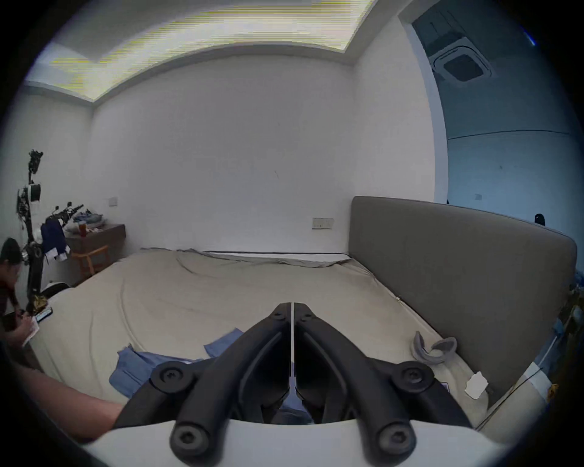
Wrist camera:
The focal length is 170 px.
camera-to-surface at column 404, row 143 distance: 97.8 cm
range to the surface at column 258, row 87: 102.1 cm
true distance the surface at column 176, row 147 to the surface at column 225, row 94: 57.8 cm
the surface at column 227, row 191 to the surface at column 410, row 213 straight line: 118.6 cm
the surface at column 225, row 94 vs the surface at column 432, row 309 nearer: The surface at column 432, row 309
more distant of the surface at column 227, row 191 / the surface at column 410, row 213: The surface at column 227, row 191
camera-to-surface at column 176, row 147 distance: 108.2 cm
3D dist the surface at column 432, row 309 to the surface at column 404, row 143: 110.8 cm
